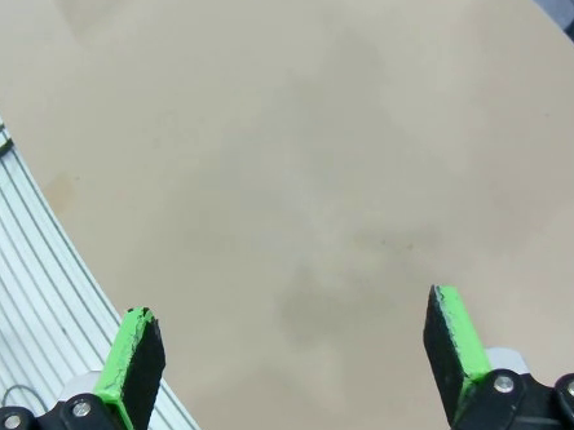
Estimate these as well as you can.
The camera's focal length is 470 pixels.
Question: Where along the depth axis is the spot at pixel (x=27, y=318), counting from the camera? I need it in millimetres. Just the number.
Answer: 661

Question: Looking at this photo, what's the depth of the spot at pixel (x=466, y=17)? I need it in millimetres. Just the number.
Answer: 470

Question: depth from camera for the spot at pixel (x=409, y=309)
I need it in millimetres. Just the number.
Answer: 456

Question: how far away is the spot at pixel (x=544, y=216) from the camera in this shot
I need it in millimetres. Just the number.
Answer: 445

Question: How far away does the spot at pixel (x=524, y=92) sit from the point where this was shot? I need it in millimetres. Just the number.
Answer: 456

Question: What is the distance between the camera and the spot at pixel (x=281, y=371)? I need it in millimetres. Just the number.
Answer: 466

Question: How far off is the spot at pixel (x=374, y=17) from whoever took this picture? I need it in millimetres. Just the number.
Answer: 482

